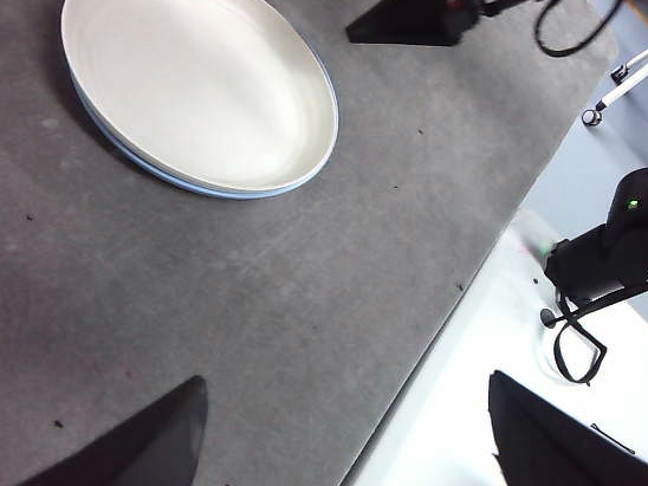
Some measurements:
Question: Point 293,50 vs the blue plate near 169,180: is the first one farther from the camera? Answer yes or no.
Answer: Yes.

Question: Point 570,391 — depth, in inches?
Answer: Roughly 18.8 in.

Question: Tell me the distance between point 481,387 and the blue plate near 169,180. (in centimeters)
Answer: Roughly 29.1 cm.

